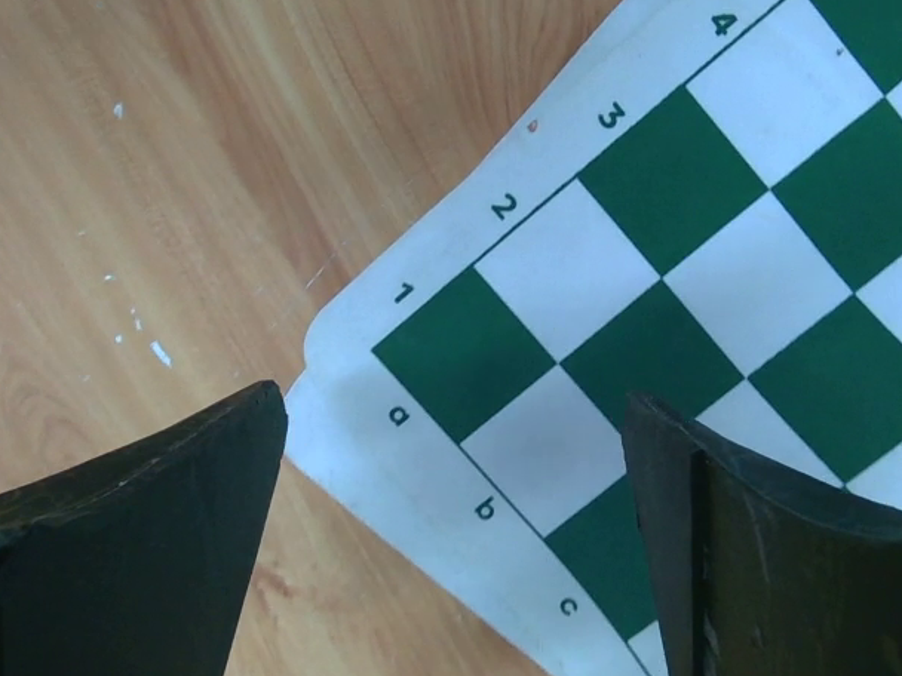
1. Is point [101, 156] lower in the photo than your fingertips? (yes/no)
No.
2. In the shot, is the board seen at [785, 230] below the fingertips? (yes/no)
No.
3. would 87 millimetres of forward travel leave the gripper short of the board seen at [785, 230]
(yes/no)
No
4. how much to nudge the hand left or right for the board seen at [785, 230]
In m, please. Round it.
Best guess: 0.09 metres to the right.
